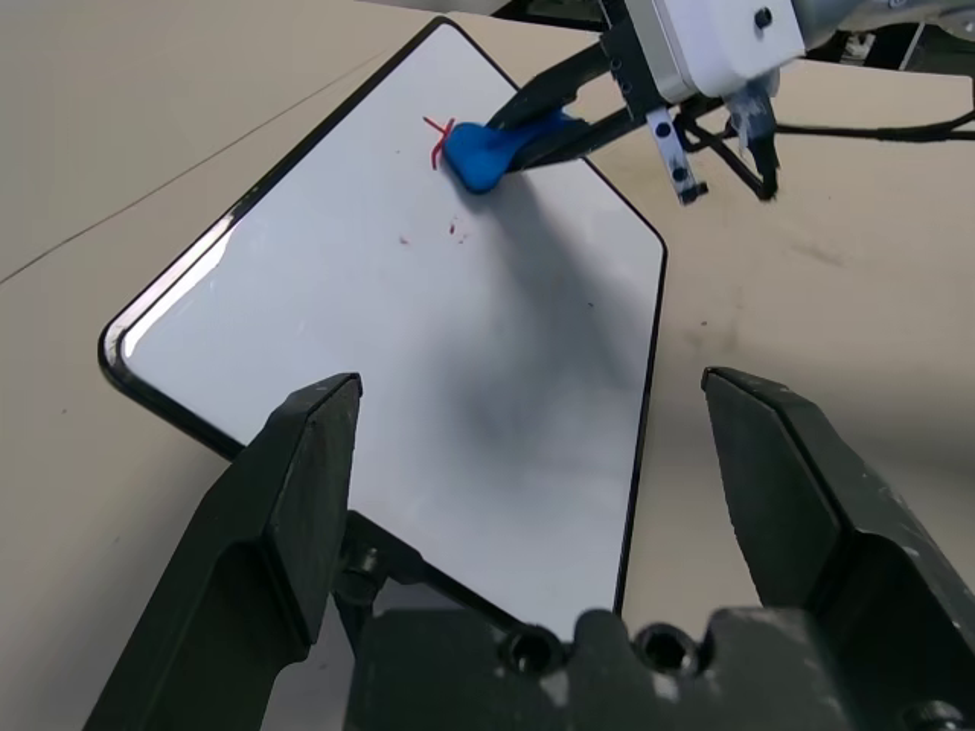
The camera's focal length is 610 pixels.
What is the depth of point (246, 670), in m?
0.077
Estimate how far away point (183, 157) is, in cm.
47.3
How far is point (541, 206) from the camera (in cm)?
31.5
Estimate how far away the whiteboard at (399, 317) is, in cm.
23.6
